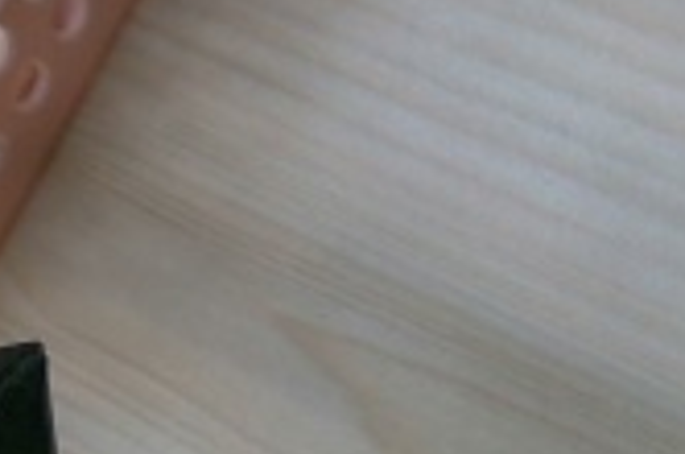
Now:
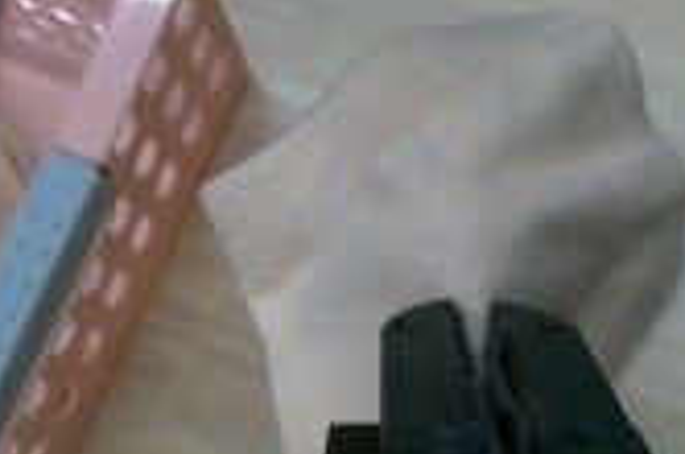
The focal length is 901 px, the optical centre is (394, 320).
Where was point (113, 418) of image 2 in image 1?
[92, 136]
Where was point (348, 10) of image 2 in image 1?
out of view
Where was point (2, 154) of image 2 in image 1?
out of view
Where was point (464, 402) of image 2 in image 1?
on the gripper
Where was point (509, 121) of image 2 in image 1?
out of view
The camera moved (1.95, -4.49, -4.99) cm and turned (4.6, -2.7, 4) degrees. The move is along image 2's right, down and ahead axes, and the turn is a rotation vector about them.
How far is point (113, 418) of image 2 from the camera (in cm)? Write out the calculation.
Same point in image 1: (92, 136)
Lens distortion: small
Without the rotation = (92, 136) rotated by (-4.6, 2.7, -4) degrees = (133, 232)
Shift in y = 232 - 418 = -186 px
Pixels from centre = 232 - 320 = -88 px
Depth = (focal length * move down - pixels from centre * move ahead) / shift = (901 * (-4.49) - (-88) * (-4.99)) / (-186) = (-4045.49 - 439.12) / (-186) = -4484.61 / (-186) = 24.1 cm
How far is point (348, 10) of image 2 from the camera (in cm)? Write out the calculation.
Same point in image 1: out of view, so can't triangulate
Depth: about 25.2 cm
